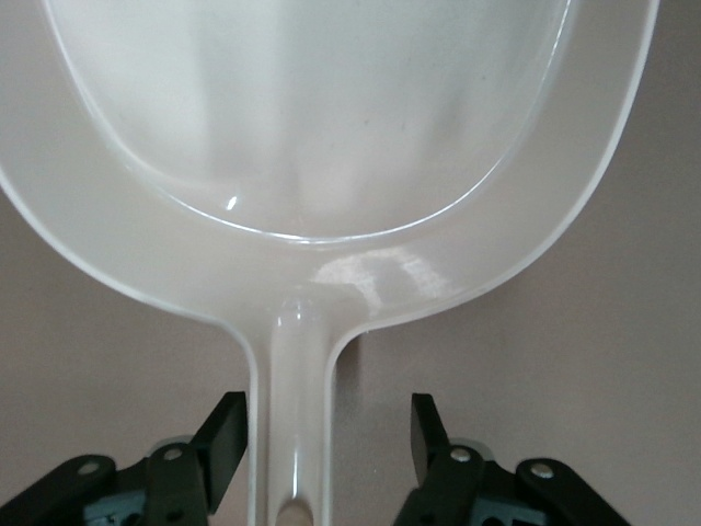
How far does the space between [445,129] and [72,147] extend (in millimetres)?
145

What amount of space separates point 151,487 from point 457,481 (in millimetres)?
71

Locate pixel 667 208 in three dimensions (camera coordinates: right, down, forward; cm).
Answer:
(14.6, -2.7, 19.5)

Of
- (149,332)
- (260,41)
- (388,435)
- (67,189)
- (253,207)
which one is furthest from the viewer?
(388,435)

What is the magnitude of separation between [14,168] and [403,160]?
138 mm

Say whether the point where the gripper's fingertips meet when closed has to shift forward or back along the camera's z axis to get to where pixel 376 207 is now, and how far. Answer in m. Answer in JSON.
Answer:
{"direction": "forward", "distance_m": 0.024}

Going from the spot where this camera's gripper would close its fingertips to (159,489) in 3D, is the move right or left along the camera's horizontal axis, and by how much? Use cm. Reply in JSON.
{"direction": "left", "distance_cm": 3.3}

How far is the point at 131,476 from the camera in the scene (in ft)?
0.363

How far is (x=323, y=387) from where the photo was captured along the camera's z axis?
0.531 feet

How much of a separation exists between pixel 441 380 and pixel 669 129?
15.7 centimetres

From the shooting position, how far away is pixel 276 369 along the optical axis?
0.521ft

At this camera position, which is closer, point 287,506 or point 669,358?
point 287,506

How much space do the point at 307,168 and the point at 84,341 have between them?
14.7 cm

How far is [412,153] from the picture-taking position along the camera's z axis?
0.181 metres

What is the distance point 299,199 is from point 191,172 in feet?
0.157

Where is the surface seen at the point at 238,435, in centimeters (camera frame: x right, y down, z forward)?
(-4.0, 5.9, 14.7)

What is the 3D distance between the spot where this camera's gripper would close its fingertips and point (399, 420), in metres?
0.082

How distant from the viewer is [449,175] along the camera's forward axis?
0.599 feet

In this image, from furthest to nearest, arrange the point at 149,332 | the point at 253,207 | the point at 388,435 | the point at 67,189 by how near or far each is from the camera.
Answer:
1. the point at 388,435
2. the point at 149,332
3. the point at 253,207
4. the point at 67,189

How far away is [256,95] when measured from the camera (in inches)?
6.81

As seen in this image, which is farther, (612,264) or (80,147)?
(612,264)

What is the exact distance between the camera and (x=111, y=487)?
4.12 inches

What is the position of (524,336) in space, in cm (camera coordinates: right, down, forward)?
(8.7, 3.6, 21.7)

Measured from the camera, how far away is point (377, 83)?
0.172 m

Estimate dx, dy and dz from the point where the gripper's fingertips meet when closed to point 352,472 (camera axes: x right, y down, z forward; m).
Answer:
(0.009, 0.057, 0.082)

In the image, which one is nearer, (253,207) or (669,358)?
(253,207)

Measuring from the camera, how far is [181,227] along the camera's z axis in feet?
0.573
